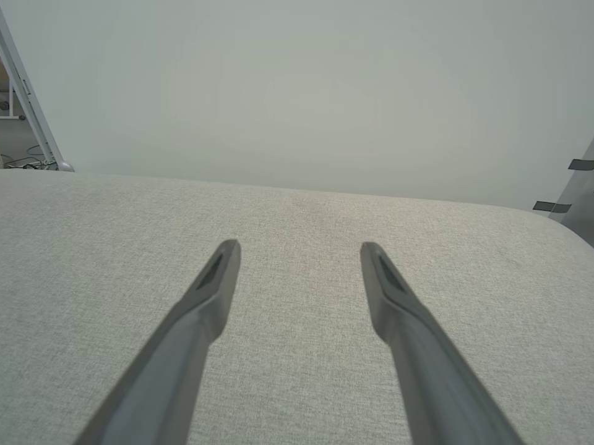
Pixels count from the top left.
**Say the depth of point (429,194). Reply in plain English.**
Point (429,194) sits about 0.632 m away.

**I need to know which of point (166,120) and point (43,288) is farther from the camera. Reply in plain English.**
That would be point (166,120).

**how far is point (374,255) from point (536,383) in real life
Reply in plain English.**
Looks like 0.226 m.

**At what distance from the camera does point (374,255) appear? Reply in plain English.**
Its depth is about 0.097 m.

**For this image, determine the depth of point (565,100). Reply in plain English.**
Approximately 0.486 m.

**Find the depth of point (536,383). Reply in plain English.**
That's 0.222 m.

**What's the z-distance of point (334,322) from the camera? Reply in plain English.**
Maybe 0.256 m.

